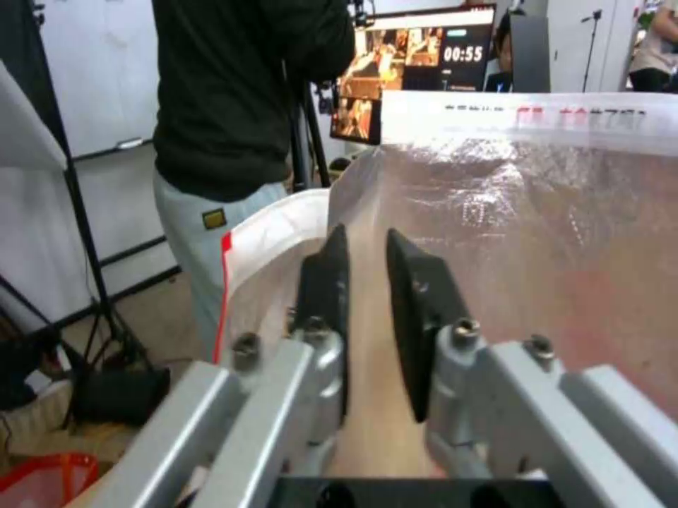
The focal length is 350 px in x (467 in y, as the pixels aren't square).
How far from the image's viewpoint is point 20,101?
1.011 metres

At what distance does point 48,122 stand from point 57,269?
1286 millimetres

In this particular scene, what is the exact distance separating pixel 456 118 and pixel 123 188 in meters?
2.430

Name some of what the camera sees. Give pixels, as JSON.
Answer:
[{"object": "beige bowl wall", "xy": [367, 366]}]

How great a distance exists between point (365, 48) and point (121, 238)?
6.112 feet

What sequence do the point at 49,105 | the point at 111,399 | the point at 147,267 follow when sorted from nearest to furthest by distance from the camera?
the point at 49,105 → the point at 111,399 → the point at 147,267

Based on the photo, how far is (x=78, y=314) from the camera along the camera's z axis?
7.281ft

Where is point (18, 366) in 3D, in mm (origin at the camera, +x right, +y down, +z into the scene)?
(-1473, 380, 1566)

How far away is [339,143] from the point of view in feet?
5.358

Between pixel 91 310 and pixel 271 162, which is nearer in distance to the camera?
pixel 271 162

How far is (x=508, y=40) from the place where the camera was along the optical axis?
57.89 inches

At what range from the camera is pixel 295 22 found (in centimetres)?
62.9

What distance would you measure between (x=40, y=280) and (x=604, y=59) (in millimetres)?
5765

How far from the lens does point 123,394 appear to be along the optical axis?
1559 millimetres

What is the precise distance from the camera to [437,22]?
114.5 centimetres

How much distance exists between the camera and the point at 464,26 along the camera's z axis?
1093 mm

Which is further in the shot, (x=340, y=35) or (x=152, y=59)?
(x=152, y=59)

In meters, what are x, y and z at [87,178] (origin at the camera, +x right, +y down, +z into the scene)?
(-1.520, -0.358, 2.058)
